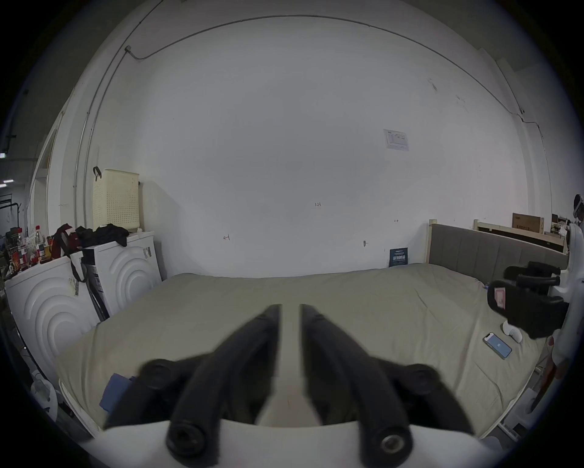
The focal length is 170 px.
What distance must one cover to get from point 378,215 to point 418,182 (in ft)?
1.559

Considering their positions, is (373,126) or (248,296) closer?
(248,296)

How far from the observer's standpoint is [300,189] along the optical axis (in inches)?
43.85

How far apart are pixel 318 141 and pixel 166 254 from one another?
1.459 meters

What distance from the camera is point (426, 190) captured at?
111.0 centimetres

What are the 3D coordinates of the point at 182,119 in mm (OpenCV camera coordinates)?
(-896, -934, 1011)

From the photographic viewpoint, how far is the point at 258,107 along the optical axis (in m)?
1.019

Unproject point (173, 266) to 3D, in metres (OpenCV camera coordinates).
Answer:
(-0.973, 0.256, 1.183)

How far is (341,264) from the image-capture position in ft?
3.882

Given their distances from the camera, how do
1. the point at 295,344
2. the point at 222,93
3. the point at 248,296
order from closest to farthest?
the point at 295,344
the point at 248,296
the point at 222,93

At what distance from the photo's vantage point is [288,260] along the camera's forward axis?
3.856 feet

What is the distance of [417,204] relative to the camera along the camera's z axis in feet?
3.699

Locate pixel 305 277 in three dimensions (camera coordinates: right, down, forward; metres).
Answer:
(0.084, 0.271, 1.064)

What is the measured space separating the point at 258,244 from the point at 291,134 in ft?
2.595

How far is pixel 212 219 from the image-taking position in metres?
1.137

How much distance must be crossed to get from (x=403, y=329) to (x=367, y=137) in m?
1.207

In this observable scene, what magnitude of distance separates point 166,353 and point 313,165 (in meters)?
1.247

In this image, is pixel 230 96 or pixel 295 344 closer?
pixel 295 344

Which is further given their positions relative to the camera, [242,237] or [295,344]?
[242,237]

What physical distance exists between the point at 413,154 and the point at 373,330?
1.320 metres

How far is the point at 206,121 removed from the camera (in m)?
1.025

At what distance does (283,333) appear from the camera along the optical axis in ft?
1.805

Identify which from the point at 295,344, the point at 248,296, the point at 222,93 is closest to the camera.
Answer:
the point at 295,344
